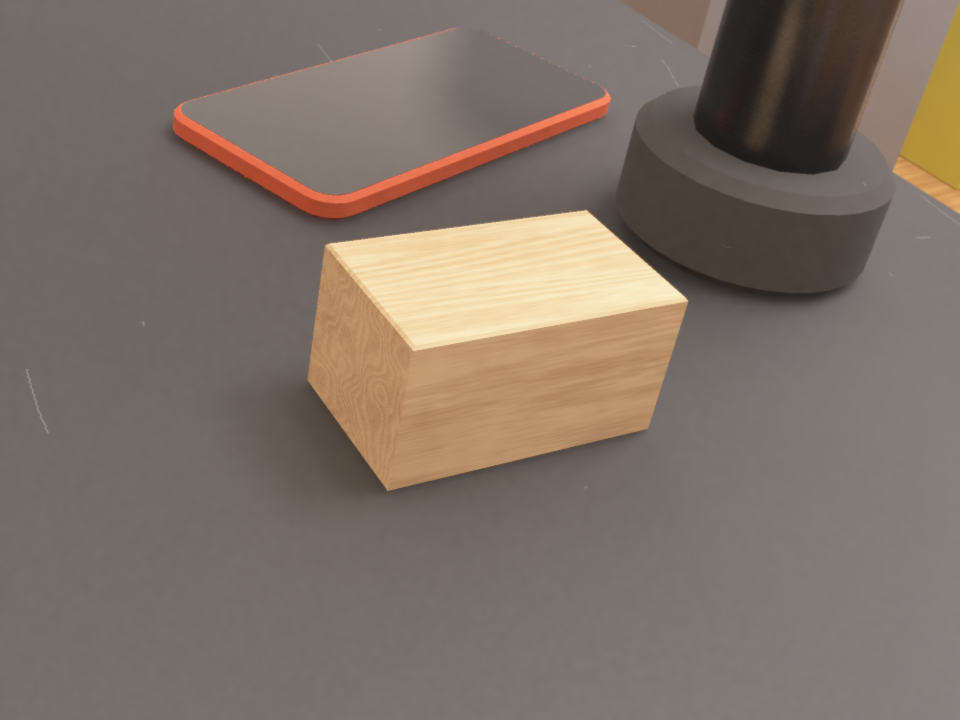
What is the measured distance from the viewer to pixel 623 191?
0.423 metres

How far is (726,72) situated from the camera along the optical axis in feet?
1.296

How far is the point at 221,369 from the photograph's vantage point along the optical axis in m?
0.326

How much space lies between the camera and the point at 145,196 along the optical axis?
388mm

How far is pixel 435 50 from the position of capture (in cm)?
49.9

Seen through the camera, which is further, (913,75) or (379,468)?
(913,75)

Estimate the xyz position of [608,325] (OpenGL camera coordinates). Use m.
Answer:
(0.029, 0.008, -0.305)

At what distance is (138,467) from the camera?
29.2 cm

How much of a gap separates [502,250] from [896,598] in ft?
0.396

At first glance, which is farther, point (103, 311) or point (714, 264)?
point (714, 264)

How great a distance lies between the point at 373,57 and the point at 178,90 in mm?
74

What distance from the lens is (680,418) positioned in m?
0.344

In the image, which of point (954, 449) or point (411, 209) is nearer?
point (954, 449)

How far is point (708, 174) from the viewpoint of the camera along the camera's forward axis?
0.390 metres

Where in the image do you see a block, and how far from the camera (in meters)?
(489, 343), 0.288 meters

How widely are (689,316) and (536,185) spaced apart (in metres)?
0.081

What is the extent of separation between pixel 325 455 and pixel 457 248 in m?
0.058

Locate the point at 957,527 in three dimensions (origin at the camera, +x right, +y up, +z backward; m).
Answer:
(0.117, -0.041, -0.327)
